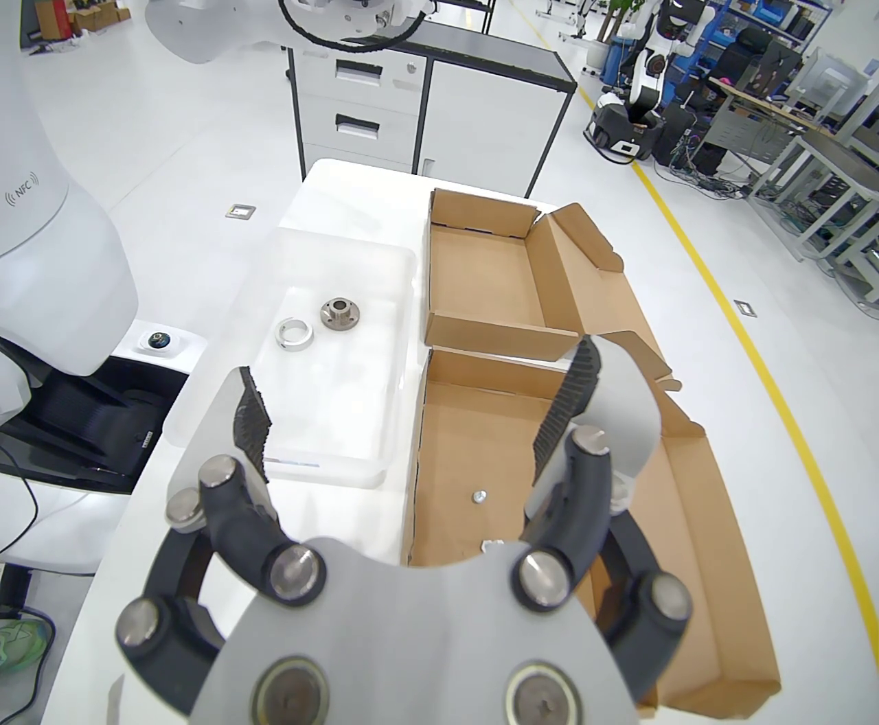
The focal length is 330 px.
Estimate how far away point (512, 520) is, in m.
0.359
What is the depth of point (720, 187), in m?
3.030
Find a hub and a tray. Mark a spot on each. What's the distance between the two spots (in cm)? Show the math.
Hub: pixel (336, 313), depth ~ 46.1 cm
Tray: pixel (357, 274), depth ~ 50.1 cm
Difference in the image plane ~ 6.8 cm
Depth difference = 50.1 - 46.1 = 4.0 cm
Distance = sqrt(difference in the image plane**2 + depth difference**2) = sqrt(6.8**2 + 4.0**2) = 7.9 cm
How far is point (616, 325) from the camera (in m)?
0.606
